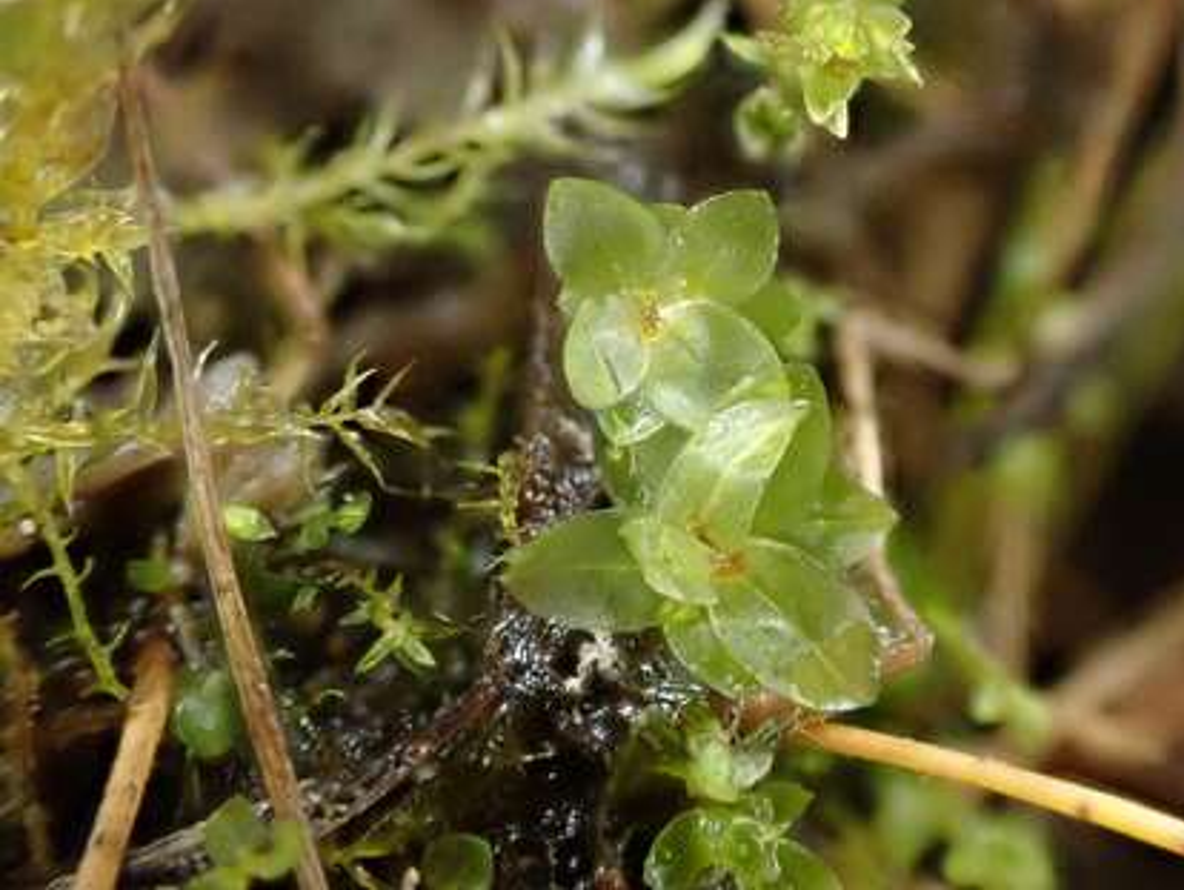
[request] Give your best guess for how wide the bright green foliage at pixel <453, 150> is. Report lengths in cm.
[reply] 0.4cm
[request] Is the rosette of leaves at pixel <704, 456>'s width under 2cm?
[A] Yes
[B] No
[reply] A
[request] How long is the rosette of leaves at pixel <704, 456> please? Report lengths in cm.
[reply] 1.1cm
